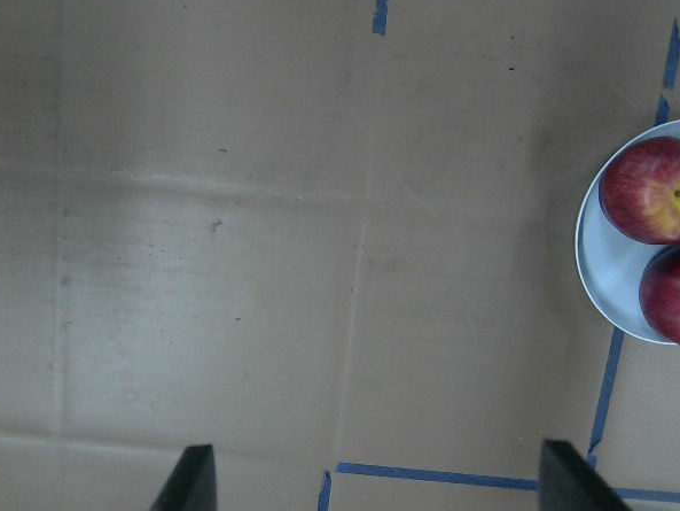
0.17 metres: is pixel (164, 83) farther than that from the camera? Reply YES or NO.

YES

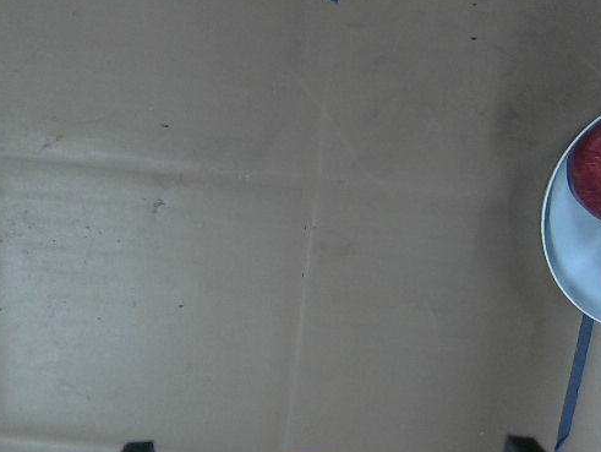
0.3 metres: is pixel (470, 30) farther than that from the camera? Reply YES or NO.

YES

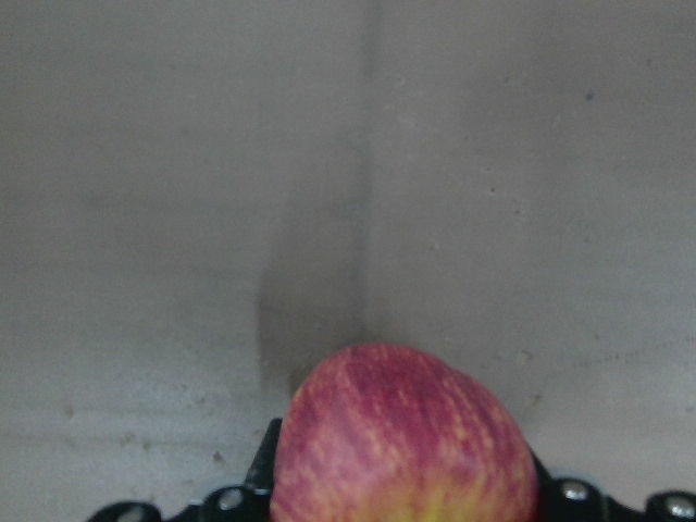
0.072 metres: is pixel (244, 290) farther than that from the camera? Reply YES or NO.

YES

